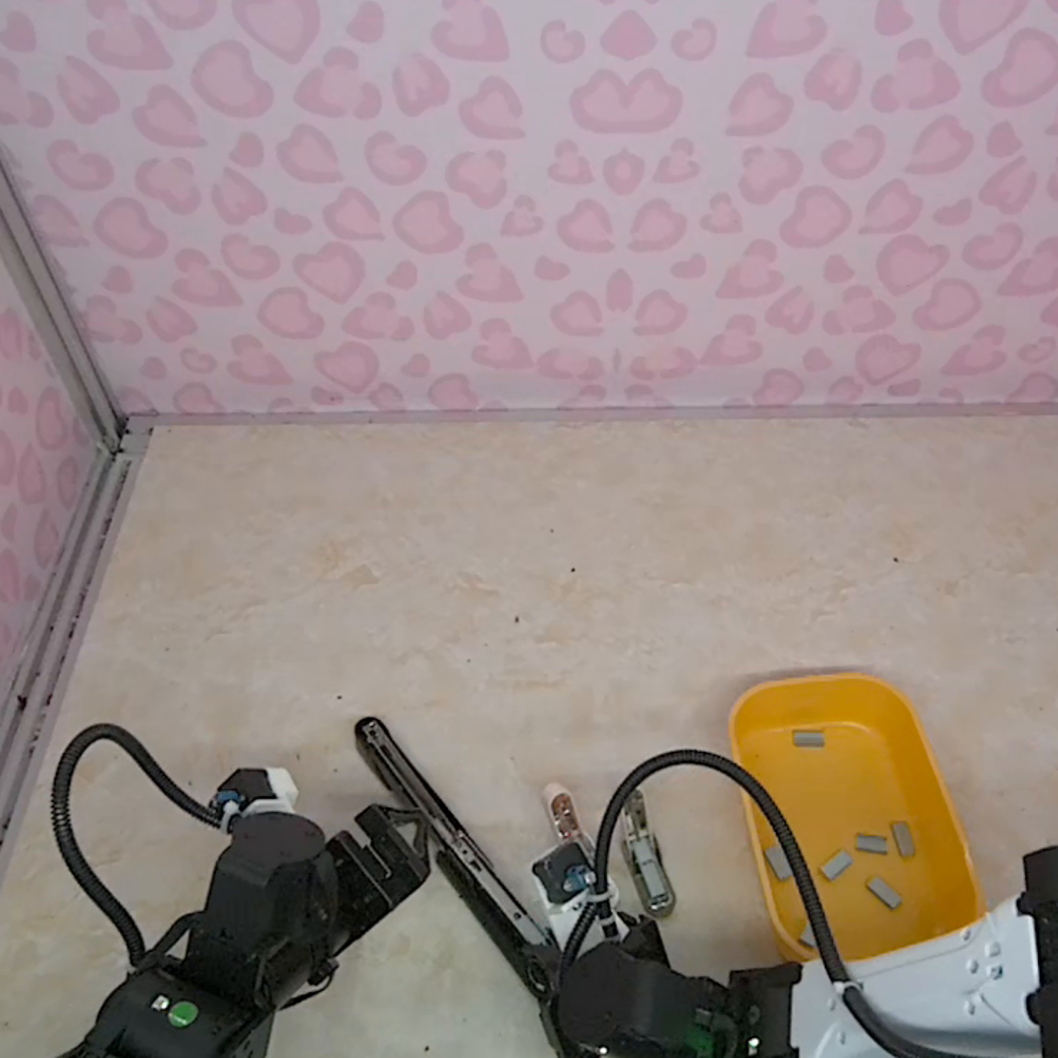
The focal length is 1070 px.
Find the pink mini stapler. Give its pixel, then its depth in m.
(557, 799), 0.869 m
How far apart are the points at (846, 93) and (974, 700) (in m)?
0.574
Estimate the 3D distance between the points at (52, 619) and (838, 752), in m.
0.802
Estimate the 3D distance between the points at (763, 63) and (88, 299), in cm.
73.3
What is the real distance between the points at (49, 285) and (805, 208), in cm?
77.7
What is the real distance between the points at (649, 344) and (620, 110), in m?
0.278
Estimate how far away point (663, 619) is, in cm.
106.1
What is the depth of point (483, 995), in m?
0.834
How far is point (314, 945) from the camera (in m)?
0.705
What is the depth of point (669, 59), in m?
0.956
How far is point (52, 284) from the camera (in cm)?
110.8
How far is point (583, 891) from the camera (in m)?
0.722
